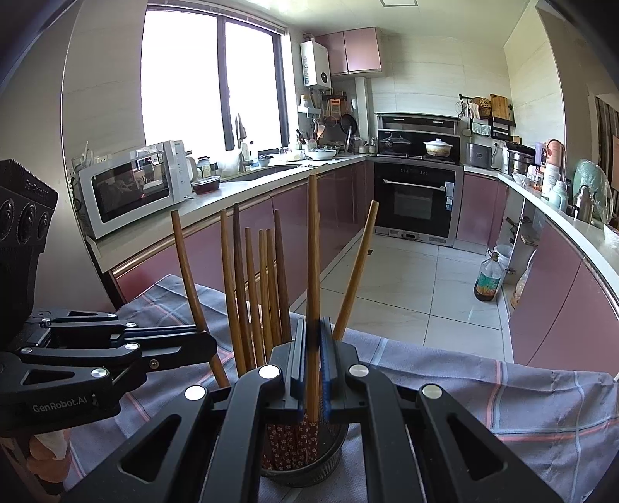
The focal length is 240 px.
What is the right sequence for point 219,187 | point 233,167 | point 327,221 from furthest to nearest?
point 327,221, point 233,167, point 219,187

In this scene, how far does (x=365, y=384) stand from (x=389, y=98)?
2.850m

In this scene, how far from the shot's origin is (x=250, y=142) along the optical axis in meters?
1.439

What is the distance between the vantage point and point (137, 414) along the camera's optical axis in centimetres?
19.7

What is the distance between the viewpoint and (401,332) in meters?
1.238

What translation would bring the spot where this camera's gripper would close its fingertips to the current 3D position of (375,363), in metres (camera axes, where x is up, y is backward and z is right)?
(-0.078, -0.135, 0.076)

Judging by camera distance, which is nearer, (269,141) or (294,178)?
(294,178)

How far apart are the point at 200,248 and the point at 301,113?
6.103 feet

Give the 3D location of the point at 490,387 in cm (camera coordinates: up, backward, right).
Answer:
(-14.1, -19.3, 21.1)

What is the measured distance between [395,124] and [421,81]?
632 millimetres

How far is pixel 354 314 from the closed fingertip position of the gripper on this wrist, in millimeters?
1326

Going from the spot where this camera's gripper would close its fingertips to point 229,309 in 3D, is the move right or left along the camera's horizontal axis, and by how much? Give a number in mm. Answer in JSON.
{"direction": "left", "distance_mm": 54}

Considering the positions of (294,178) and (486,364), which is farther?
(294,178)

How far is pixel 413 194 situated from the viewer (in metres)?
1.974

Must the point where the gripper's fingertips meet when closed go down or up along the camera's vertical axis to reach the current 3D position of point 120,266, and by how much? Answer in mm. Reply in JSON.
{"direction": "up", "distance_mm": 40}

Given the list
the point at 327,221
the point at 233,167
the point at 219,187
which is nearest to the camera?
the point at 219,187

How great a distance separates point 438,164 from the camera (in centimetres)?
170.5

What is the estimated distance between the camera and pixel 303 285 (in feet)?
4.774

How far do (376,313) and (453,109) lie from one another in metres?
2.233

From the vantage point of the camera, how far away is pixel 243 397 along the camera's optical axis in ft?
0.214

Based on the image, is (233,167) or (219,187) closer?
(219,187)

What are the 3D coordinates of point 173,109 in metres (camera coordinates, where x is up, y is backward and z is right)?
(0.965, -1.029, -0.836)

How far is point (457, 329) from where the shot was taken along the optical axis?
1186mm

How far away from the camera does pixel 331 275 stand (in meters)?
1.780

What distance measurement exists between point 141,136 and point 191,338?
1.300 metres

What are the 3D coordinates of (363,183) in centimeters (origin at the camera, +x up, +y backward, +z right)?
(80.2, -211.6, 49.3)

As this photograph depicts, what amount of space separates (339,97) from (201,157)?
6.051 ft
